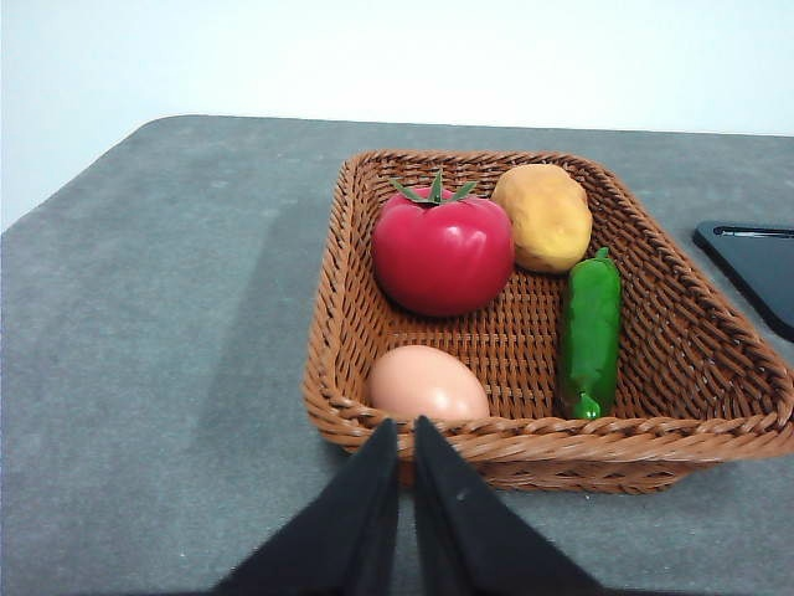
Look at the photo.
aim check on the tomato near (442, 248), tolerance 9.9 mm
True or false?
False

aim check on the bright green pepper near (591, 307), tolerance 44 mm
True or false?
False

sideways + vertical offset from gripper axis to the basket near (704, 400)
131 mm to the right; 60 mm down

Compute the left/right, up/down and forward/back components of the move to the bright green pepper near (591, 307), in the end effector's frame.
99 mm to the right; 40 mm down; 180 mm forward

